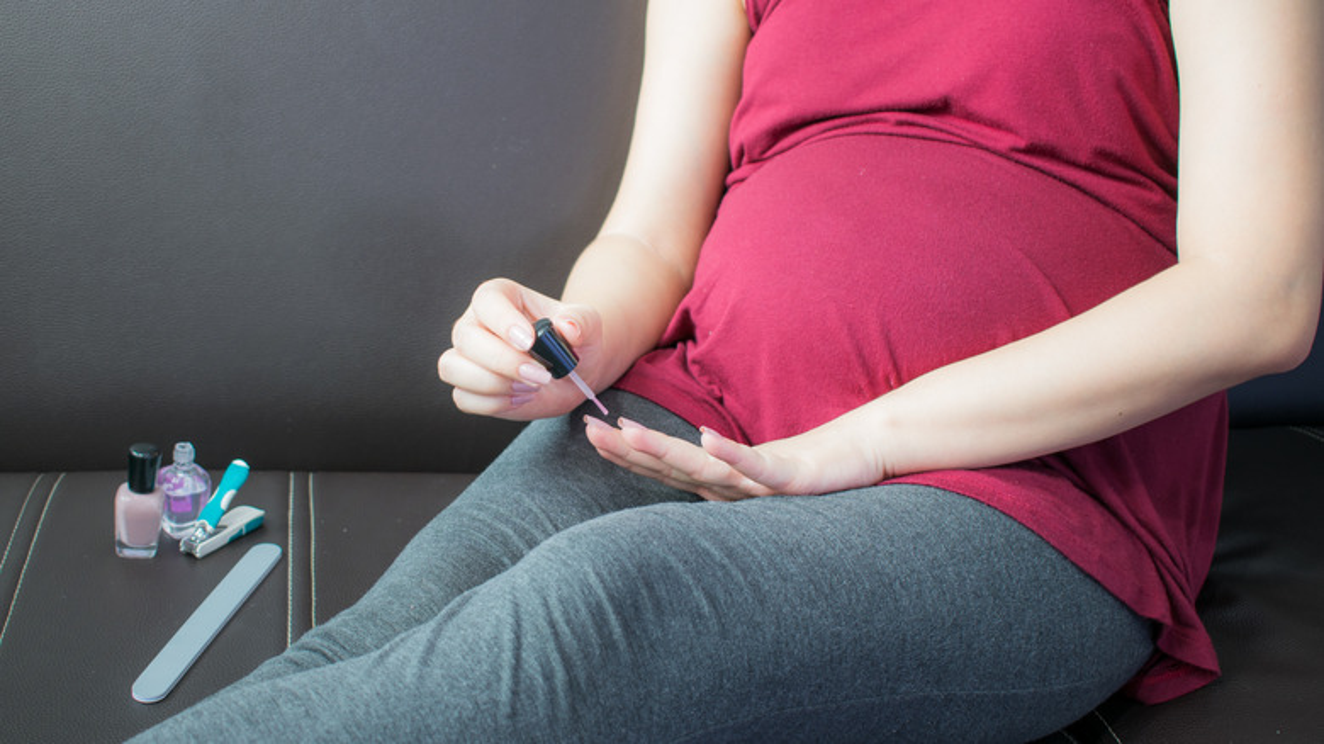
* **farther of the nail clipper and the nail polish applicator:** the nail clipper
* **Euclidean the nail polish applicator at <559, 357>–the nail polish bottle at <140, 505>:** 34.4 cm
* **distance from the nail clipper at <221, 520> to point <937, 233>:** 53.1 cm
* **3D dist point <36, 408> to the nail file at <204, 624>:** 28.7 cm
* **the nail file at <204, 624> camera distance:** 91.7 cm
* **camera-to-nail polish bottle at <140, 505> distance:** 97.3 cm
